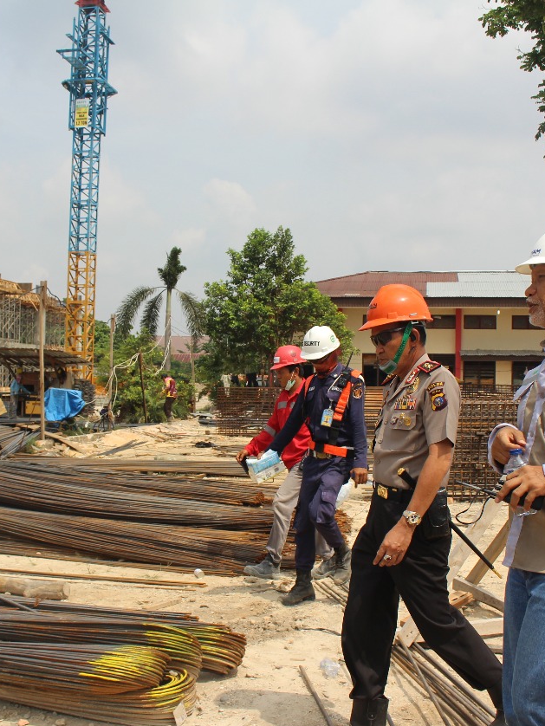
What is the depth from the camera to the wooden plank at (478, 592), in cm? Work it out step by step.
Edges: (452, 581), (504, 605)
True size across the view ≈ 36.8 cm
Size in the image = √((504 - 452)² + (605 - 581)²) = 57 px
Focal length ≈ 720 px
Depth = focal length × true size / size in the image = 720 × 36.8 / 57 = 464.8 cm
